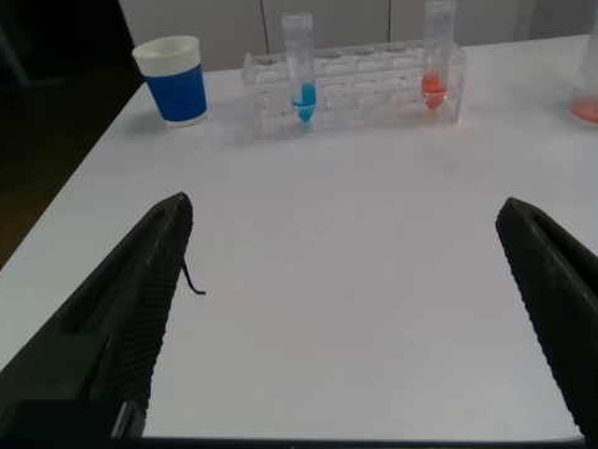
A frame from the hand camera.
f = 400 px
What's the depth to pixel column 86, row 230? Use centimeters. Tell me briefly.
37.1 cm or so.
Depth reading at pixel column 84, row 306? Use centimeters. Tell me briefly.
Pixel column 84, row 306 sits about 7.9 cm away.
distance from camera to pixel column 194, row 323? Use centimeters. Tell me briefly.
The depth is 27.9 cm.
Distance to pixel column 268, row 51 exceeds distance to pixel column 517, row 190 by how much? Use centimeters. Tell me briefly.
Estimated 95.6 cm.
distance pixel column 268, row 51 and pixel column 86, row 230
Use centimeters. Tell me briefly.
Straight line: 109.9 cm.
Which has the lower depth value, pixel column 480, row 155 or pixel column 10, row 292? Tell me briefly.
Pixel column 10, row 292 sits closer.
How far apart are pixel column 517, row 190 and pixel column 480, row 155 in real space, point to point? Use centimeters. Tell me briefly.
About 6.2 cm.
